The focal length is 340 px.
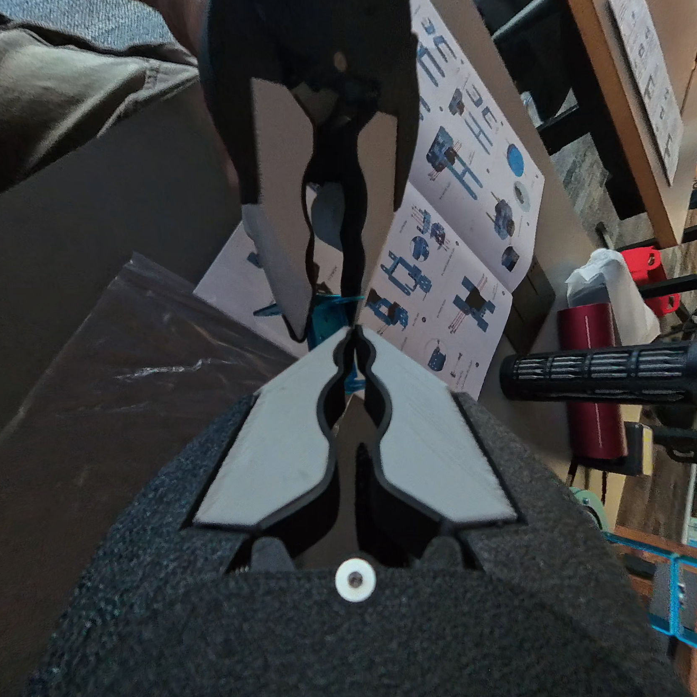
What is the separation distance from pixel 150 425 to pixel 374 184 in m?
0.182

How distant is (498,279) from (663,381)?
0.188 meters

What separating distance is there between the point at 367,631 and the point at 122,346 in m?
0.208

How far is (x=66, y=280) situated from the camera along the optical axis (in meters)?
0.190

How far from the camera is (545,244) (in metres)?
0.472

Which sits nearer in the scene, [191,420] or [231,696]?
[231,696]

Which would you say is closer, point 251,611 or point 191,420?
point 251,611

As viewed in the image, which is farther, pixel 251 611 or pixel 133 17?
pixel 133 17

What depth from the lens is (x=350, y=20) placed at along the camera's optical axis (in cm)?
13.5

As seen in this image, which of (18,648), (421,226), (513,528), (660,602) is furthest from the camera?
(660,602)

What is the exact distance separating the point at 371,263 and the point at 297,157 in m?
0.057

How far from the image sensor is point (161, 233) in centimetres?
21.8

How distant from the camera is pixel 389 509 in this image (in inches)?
2.75

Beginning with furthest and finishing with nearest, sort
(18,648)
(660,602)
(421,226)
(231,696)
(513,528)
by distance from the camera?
1. (660,602)
2. (421,226)
3. (18,648)
4. (513,528)
5. (231,696)

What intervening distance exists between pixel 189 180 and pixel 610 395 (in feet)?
1.277

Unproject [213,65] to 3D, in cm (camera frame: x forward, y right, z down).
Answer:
(11.8, -4.4, -9.3)

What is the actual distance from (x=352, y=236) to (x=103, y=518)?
0.201 metres

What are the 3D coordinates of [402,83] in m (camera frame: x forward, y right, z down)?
(0.156, 0.024, -0.118)

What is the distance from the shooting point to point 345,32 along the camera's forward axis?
0.135 metres

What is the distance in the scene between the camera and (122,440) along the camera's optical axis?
19.4 centimetres

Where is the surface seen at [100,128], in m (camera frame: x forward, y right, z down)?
(0.293, -0.202, -0.179)

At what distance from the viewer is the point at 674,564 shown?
247 millimetres

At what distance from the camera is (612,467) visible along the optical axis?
0.468 meters
